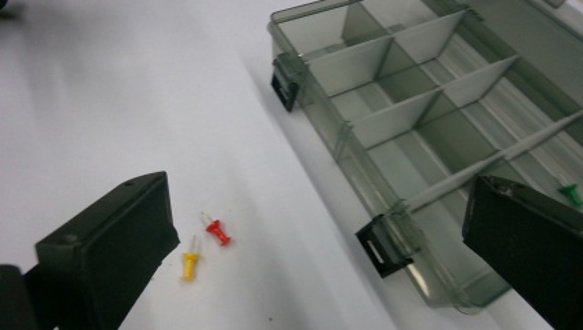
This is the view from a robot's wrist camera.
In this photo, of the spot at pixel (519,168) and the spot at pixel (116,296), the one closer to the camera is the spot at pixel (116,296).
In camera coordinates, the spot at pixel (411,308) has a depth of 0.15 metres.
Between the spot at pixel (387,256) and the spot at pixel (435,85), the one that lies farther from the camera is the spot at pixel (435,85).
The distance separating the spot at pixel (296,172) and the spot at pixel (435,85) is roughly 0.10 metres.
